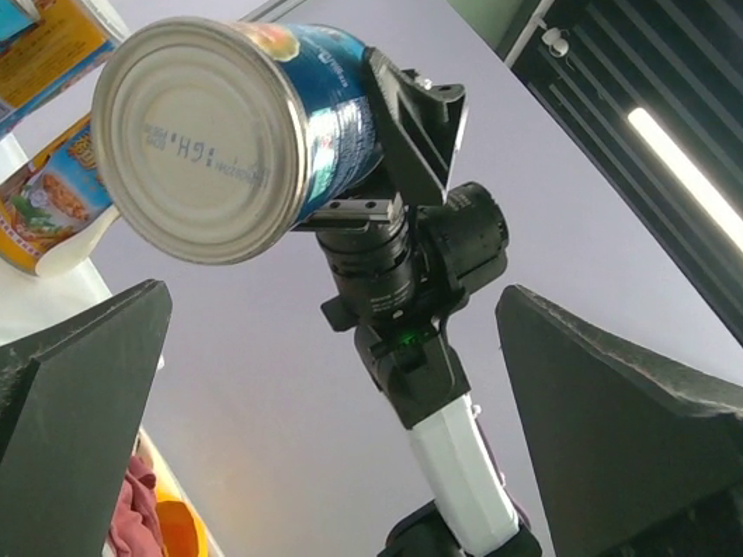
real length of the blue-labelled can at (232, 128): 111mm
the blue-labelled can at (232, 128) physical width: 78mm
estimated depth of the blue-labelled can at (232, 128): 176mm
